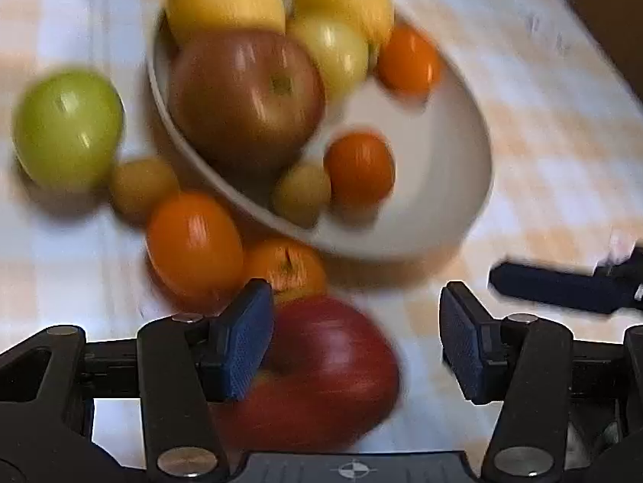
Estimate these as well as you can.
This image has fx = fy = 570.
Query: If a crop box centered on the green apple located at (71, 115) were slid until it was centered on the dark red apple located at (245, 94), would it slide right or left?
Result: right
Query: If the photo is rotated 180 degrees, on which side of the green apple located at (71, 115) does the dark red apple located at (245, 94) appear, right or left?
Result: left
